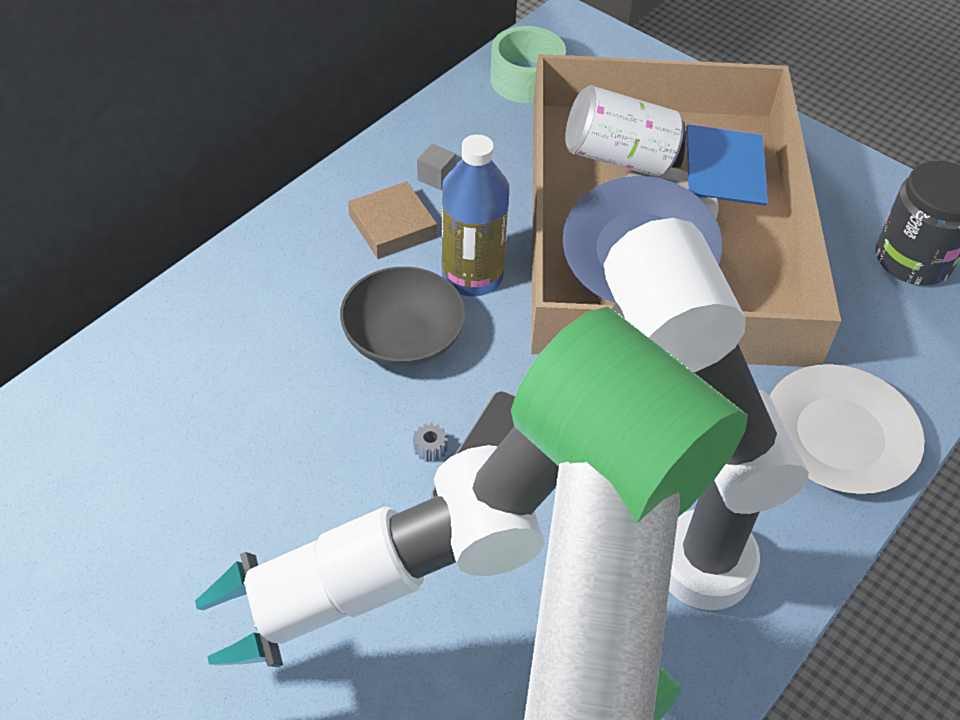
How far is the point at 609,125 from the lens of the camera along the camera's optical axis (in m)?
1.21

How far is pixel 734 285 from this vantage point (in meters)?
1.25

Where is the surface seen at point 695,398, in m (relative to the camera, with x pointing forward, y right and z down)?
(0.470, 0.088, 0.016)

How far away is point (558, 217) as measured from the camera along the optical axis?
4.296ft

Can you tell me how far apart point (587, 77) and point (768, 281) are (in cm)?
34.4

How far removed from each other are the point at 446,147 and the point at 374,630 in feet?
2.05

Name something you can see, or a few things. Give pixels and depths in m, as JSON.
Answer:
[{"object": "bottle", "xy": [474, 220], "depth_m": 1.146}, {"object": "tile", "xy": [726, 165], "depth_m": 1.283}]

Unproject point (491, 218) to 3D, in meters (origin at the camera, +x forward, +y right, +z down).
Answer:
(1.149, 0.011, -0.141)

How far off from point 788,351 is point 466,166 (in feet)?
1.23

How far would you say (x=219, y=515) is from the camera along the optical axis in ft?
3.48

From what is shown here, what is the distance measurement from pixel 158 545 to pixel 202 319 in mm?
267

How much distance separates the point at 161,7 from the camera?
115.2 cm

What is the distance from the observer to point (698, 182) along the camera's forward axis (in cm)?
126.7

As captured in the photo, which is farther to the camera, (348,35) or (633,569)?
(348,35)

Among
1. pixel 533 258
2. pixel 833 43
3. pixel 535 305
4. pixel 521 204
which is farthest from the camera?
pixel 833 43

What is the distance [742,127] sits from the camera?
1416 millimetres

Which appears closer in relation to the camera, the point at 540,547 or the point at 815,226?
the point at 540,547

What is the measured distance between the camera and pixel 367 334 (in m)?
1.19
